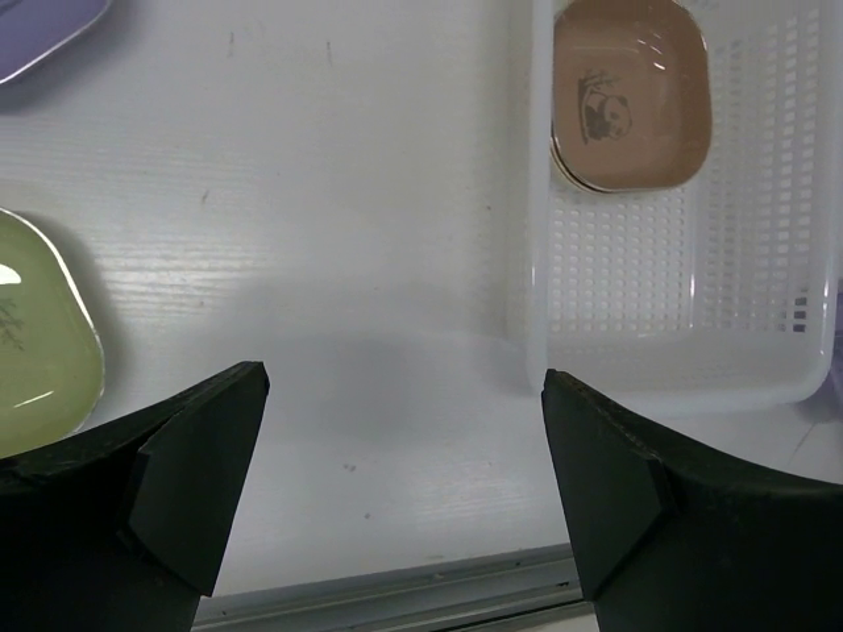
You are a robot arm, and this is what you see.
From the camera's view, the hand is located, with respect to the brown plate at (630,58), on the left.
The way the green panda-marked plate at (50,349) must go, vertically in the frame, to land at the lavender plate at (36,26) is up.
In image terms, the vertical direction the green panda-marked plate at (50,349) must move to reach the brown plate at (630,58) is up.
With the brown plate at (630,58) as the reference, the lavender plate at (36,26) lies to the left in the picture.
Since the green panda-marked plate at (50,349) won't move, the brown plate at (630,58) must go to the left in the image to meet it.
